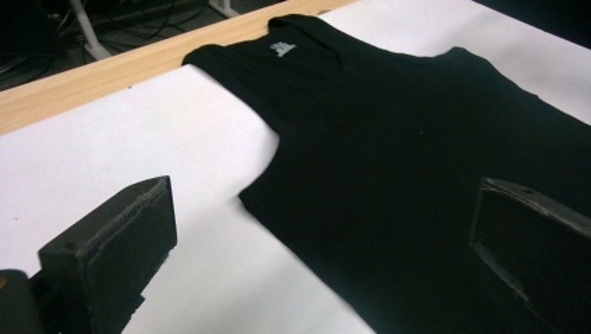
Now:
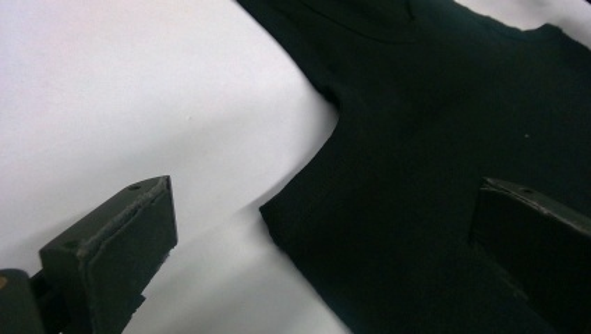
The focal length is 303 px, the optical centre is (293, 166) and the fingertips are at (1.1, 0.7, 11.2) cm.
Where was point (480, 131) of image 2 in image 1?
[382, 135]
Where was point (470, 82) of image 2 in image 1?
[379, 104]
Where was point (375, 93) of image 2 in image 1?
[307, 125]
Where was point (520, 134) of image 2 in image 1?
[416, 132]
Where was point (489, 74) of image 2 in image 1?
[397, 95]
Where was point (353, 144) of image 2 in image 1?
[289, 157]
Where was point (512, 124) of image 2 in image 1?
[410, 126]
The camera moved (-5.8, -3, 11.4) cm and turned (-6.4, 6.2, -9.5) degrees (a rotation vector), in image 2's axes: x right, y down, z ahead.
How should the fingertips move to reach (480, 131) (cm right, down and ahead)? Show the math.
Match in image 1: (382, 135)
Lens distortion: small
Without the rotation = (382, 135) rotated by (6.4, -6.2, 9.5) degrees = (355, 114)
Parallax in x = 355 - 480 = -125 px
Pixels from centre = 355 - 293 = 62 px
Depth = (focal length * move right - pixels from centre * move ahead) / parallax = (303 * (-5.8) - 62 * 11.4) / (-125) = (-1757.4 - 706.8) / (-125) = -2464.2 / (-125) = 19.7 cm
Right of the camera = (x - centre x) * depth / focal length = (480 - 293) * 19.7 / 303 = 12.2 cm
Down from the camera = (y - centre y) * depth / focal length = (131 - 166) * 19.7 / 303 = -2.3 cm
From the fingertips = (right, down, depth) - fingertips = (12.2, -2.3, 19.7) - (1.1, 0.7, 11.2) = (11.1, -3.0, 8.5) cm
Between the fingers? no
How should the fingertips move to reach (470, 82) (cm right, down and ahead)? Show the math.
Match in image 1: (379, 104)
Lens distortion: small
Without the rotation = (379, 104) rotated by (6.4, -6.2, 9.5) degrees = (358, 83)
Parallax in x = 358 - 470 = -112 px
Pixels from centre = 358 - 293 = 65 px
Depth = (focal length * move right - pixels from centre * move ahead) / parallax = (303 * (-5.8) - 65 * 11.4) / (-112) = (-1757.4 - 741) / (-112) = -2498.4 / (-112) = 22.3 cm
Right of the camera = (x - centre x) * depth / focal length = (470 - 293) * 22.3 / 303 = 13.0 cm
Down from the camera = (y - centre y) * depth / focal length = (82 - 166) * 22.3 / 303 = -6.2 cm
From the fingertips = (right, down, depth) - fingertips = (13.0, -6.2, 22.3) - (1.1, 0.7, 11.2) = (11.9, -6.9, 11.1) cm
Between the fingers? no
